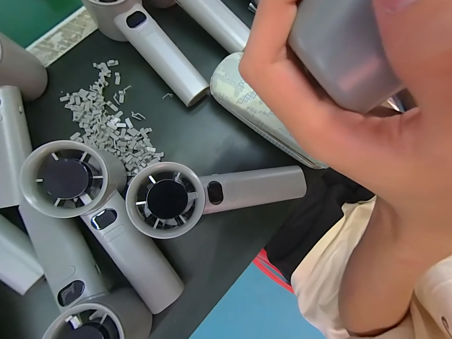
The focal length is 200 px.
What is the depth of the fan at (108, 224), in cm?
18.3
